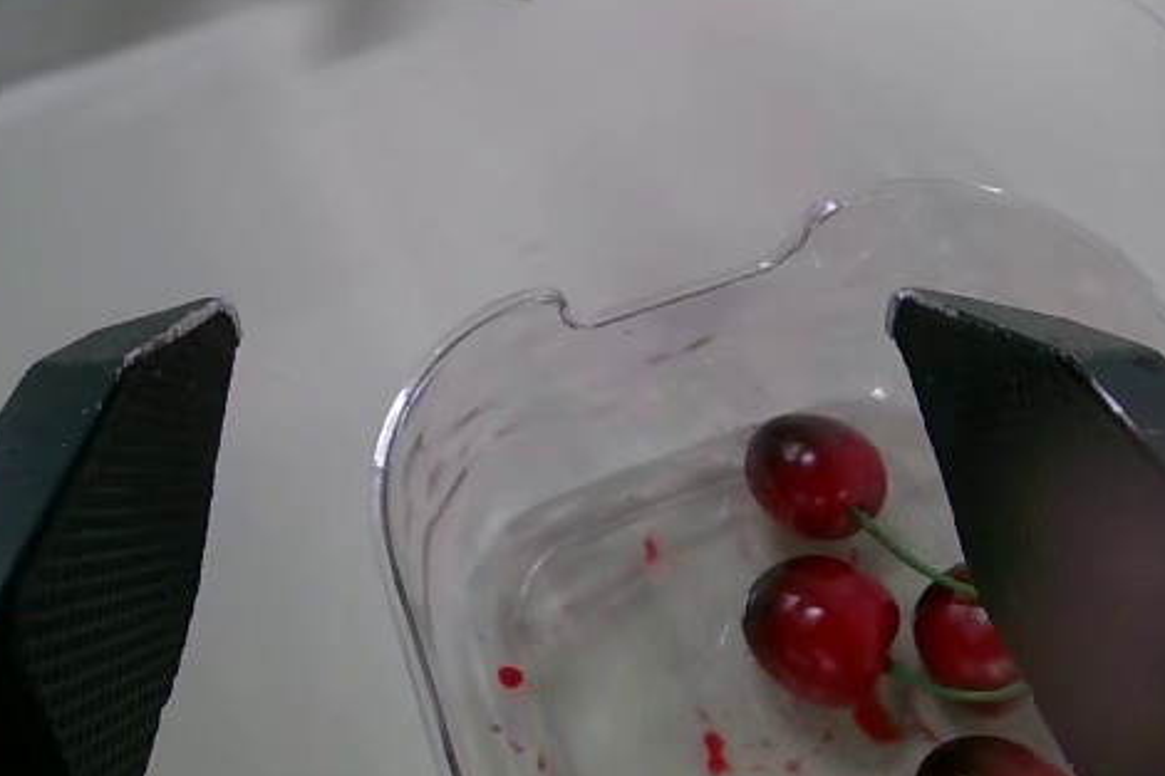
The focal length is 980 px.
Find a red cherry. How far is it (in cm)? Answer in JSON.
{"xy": [811, 469], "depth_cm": 21.2}
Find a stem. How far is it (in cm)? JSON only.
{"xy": [871, 526], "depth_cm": 21.1}
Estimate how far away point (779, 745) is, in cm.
20.4
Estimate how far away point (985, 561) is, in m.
0.085
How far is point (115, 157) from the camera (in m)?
0.309
